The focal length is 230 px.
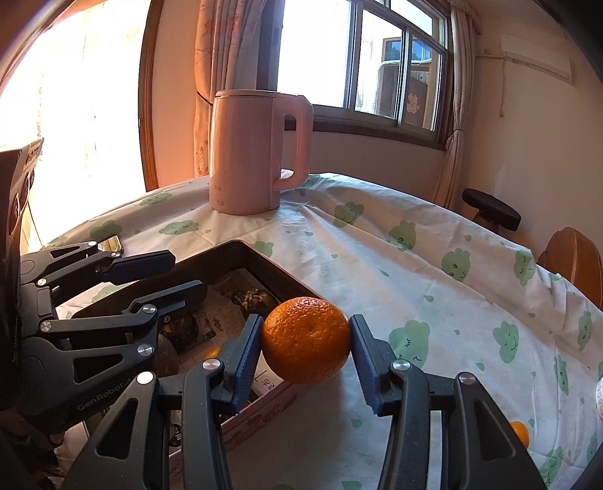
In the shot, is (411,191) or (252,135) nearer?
(252,135)

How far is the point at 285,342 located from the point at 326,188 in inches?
13.60

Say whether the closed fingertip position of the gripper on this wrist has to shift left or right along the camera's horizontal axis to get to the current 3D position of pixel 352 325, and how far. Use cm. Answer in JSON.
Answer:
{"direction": "right", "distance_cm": 2.2}

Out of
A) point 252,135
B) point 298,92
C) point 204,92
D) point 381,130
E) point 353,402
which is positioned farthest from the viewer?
point 381,130

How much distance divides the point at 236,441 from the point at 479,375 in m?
0.217

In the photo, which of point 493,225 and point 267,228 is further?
point 493,225

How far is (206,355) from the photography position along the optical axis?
0.168m

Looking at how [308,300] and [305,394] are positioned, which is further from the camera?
[305,394]

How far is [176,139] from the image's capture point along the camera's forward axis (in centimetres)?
79.8

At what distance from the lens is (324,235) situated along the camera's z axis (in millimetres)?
333

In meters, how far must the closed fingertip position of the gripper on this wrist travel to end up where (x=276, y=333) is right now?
0.030

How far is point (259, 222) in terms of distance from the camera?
1.190 ft

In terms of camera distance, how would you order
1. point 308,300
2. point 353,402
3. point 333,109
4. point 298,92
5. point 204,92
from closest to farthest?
point 308,300 → point 353,402 → point 204,92 → point 298,92 → point 333,109

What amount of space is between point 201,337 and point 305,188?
12.91 inches

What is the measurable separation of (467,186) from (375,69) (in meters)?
1.505

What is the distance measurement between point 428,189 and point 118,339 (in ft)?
7.674

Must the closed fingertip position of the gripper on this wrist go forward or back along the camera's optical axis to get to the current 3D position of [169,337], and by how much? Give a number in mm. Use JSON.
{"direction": "forward", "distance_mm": 28}

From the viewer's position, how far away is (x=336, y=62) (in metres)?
1.002

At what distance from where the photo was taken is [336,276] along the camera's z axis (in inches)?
10.47

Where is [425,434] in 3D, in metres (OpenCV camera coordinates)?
(0.032, 0.046, 0.041)

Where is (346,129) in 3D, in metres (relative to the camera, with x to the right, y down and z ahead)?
(0.250, -0.771, 1.201)

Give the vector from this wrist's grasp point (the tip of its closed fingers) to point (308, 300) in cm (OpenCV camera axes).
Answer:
(0.1, -1.6, -1.3)

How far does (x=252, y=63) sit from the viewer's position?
0.738 m

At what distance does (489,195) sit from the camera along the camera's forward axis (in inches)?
63.07

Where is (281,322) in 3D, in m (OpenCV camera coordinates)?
(-0.010, 0.029, 0.105)

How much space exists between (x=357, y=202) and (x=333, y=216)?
48mm

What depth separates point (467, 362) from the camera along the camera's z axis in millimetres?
169
